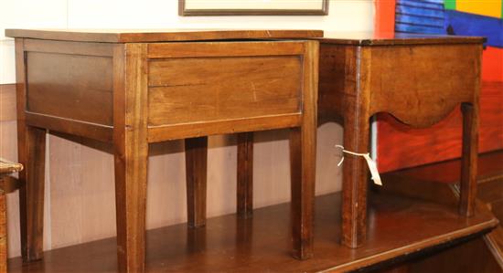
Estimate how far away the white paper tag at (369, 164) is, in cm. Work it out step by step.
Edges: (334, 145), (382, 185)
Physical span ≈ 17.8 cm
Span in the image = √((382 − 334)² + (185 − 145)²) = 62 px
Focal length ≈ 760 px
Depth = focal length × physical span / span in the image = 760 × 17.8 / 62 = 218.2 cm
